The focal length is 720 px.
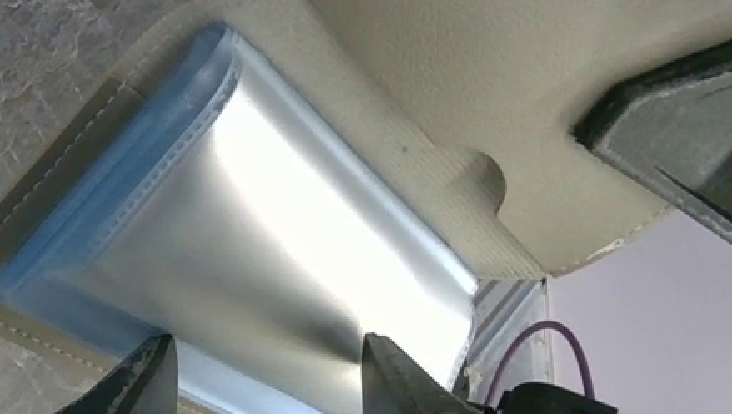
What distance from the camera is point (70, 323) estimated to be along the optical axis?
0.129 meters

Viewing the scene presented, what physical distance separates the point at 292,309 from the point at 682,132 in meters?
0.080

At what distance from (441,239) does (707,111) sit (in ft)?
0.190

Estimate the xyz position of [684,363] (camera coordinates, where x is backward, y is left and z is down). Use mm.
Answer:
(-745, -311, 156)

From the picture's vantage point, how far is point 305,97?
0.433ft

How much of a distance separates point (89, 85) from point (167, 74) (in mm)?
207

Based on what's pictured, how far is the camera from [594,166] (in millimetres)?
147

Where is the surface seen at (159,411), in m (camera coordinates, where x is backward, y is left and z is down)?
(-0.117, 0.035, 0.035)

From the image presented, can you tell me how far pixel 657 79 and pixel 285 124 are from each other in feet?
0.214

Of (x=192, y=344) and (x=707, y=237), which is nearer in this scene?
(x=192, y=344)

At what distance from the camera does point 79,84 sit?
11.88 inches

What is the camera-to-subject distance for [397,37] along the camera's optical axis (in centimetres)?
11.6

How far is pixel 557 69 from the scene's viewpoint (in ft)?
0.416

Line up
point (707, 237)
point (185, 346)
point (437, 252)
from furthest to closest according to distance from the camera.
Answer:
point (707, 237) > point (437, 252) > point (185, 346)

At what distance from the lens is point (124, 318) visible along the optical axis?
13.0 centimetres

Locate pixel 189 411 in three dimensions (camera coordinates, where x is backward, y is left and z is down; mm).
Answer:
(-365, 93, 108)

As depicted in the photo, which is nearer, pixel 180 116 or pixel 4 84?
pixel 180 116

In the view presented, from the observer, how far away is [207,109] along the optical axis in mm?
118

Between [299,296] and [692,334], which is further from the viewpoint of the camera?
[692,334]

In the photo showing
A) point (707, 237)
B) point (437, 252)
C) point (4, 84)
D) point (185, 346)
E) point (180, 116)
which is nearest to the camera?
point (180, 116)

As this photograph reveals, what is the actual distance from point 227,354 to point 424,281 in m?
0.047

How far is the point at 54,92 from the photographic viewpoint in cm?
29.1

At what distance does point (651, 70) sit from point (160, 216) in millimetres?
90
